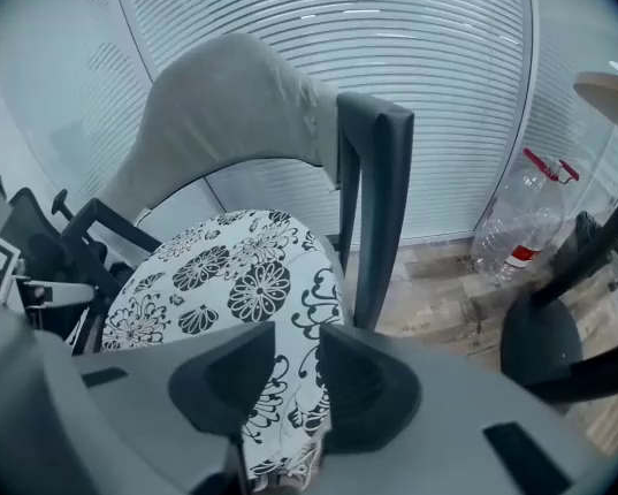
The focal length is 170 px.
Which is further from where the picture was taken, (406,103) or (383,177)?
(406,103)

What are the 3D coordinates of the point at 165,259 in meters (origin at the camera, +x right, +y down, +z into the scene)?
(-0.272, 0.024, 0.271)

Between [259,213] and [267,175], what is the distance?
0.299m

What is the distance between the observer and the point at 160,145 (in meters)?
0.273

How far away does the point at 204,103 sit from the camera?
25.0cm

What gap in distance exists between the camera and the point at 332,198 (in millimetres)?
574

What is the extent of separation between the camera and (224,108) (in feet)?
0.851

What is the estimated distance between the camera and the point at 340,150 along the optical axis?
0.171 meters

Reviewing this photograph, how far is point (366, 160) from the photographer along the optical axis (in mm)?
83

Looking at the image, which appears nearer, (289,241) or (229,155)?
(289,241)

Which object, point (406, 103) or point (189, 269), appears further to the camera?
point (406, 103)

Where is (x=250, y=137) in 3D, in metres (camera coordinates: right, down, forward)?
(-0.114, -0.216, 0.296)

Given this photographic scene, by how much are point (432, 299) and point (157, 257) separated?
81.4 centimetres

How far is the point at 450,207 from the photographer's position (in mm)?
568

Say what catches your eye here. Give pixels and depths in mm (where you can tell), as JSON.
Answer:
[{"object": "wooden floor", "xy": [439, 286], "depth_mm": 567}, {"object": "clear water bottle", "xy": [513, 227]}, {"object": "armrest post", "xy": [376, 204], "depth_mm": 83}]

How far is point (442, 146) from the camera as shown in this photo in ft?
1.361

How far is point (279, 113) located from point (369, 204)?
0.261 meters

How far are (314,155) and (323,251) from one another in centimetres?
14.6
